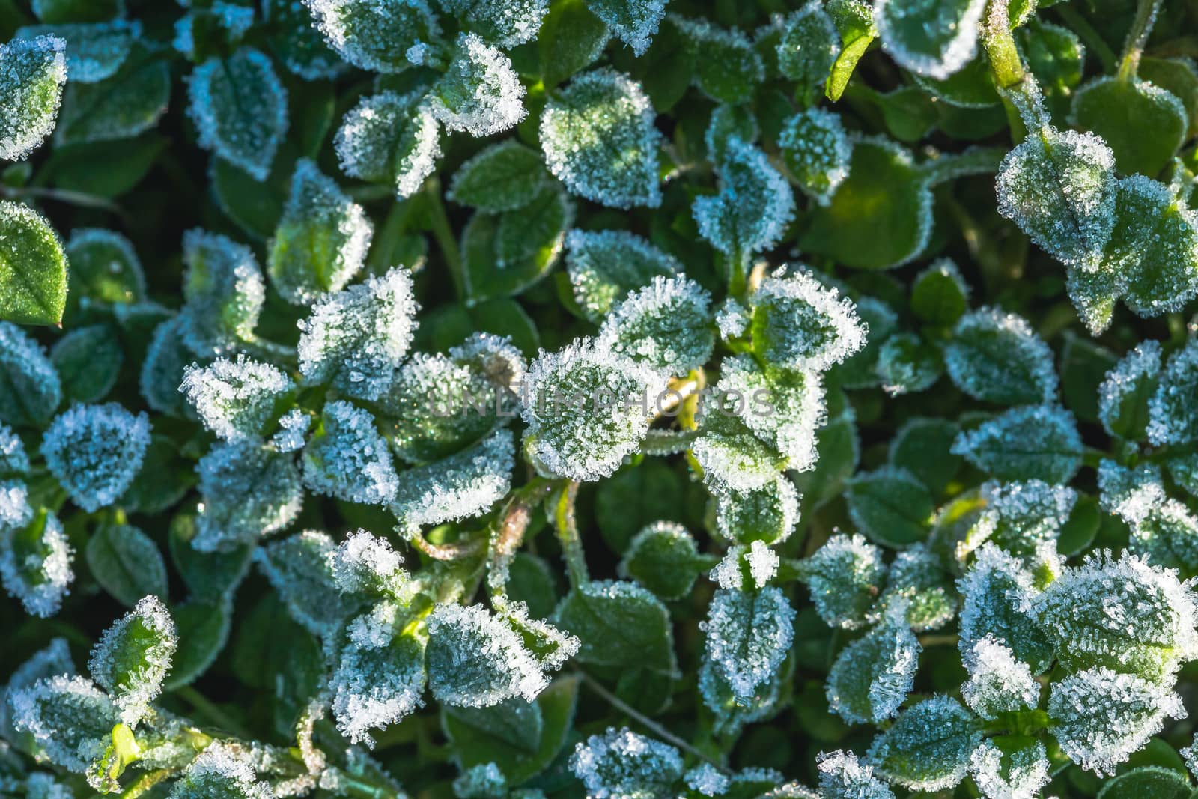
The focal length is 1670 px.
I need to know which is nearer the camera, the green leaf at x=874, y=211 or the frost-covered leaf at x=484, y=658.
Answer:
The frost-covered leaf.
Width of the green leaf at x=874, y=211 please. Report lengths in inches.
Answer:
0.5 inches.
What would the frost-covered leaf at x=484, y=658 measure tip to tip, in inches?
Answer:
0.4 inches.
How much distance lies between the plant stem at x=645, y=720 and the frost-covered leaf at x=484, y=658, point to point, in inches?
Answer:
0.9 inches.
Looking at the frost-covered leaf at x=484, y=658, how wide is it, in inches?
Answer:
0.3 inches.
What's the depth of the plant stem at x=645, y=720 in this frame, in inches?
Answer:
6.3 inches.
